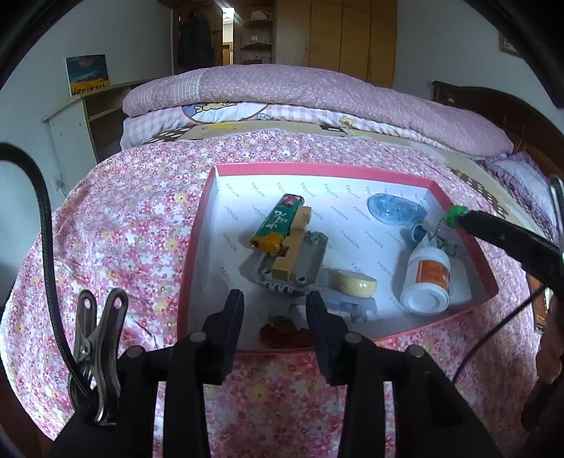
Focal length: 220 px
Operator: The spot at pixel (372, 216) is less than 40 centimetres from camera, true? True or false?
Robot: True.
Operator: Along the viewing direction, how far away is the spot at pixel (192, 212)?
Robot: ~21 centimetres.
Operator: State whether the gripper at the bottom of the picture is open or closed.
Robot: The gripper is open, with a gap between its black fingers.
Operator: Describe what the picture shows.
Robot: A pink-rimmed box with a white inside holds a white bottle and other small items on a flower-patterned cover, with black gripper fingers in front and a bed and cupboards behind.
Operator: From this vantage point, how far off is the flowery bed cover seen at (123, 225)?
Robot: ~18 centimetres.
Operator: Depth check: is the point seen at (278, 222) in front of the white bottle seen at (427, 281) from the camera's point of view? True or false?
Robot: False.
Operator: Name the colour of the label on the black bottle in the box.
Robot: The bottle is white; its label is orange-brown.
